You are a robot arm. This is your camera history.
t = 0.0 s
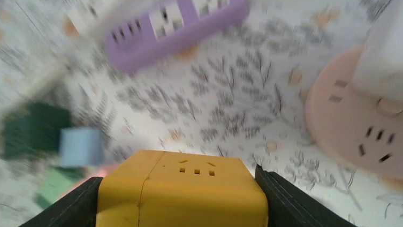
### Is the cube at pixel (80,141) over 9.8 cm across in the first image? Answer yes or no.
no

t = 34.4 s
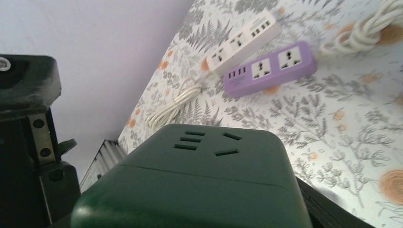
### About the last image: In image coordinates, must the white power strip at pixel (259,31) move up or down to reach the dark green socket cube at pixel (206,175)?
down

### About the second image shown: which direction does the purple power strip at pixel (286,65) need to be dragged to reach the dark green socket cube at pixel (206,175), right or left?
left

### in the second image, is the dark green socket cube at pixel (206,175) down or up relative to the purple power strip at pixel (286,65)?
down

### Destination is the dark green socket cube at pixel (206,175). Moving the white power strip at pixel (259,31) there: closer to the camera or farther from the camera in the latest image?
closer

